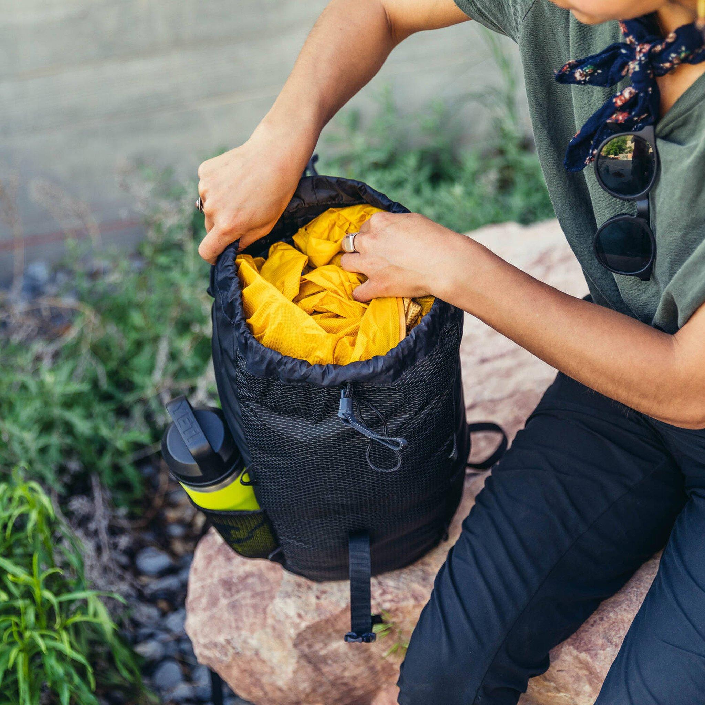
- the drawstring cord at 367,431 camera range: 96.8 cm
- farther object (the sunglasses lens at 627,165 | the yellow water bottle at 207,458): the yellow water bottle
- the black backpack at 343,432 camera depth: 100.7 cm
